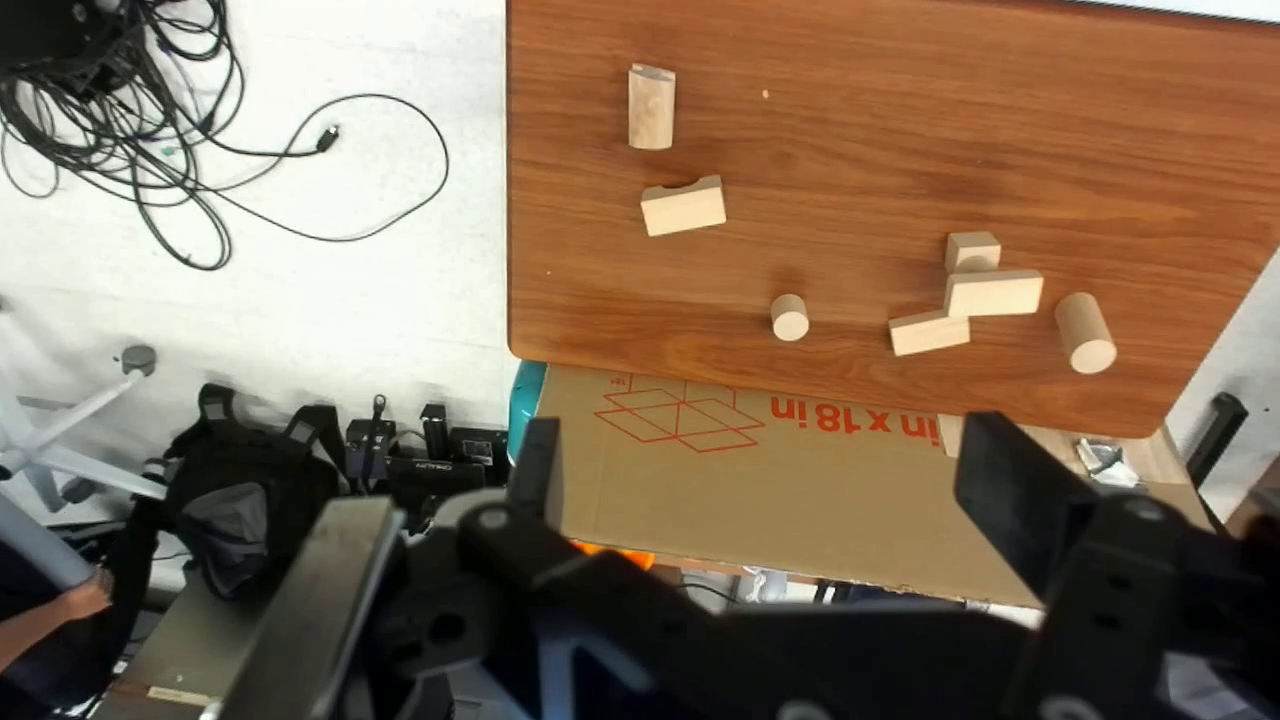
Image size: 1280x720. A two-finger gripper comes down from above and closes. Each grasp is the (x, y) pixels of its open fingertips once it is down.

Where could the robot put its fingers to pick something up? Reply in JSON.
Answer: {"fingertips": [[618, 103], [688, 105]]}

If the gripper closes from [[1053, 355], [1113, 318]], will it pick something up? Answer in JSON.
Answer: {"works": true}

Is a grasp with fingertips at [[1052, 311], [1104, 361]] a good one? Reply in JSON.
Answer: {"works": true}

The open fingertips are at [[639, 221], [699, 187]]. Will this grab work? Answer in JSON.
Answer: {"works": false, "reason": "finger_hits_object"}

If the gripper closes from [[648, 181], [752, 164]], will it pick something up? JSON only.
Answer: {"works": false, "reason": "finger_hits_object"}

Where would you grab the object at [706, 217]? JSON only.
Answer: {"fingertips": [[681, 163], [704, 234]]}

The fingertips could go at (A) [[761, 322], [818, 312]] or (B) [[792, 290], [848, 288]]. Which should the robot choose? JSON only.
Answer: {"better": "A", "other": "finger_hits_object"}

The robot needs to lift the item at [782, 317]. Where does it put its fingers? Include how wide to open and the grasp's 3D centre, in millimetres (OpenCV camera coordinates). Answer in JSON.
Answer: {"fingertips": [[759, 313], [817, 305]], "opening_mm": 48, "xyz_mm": [124, -45, 618]}

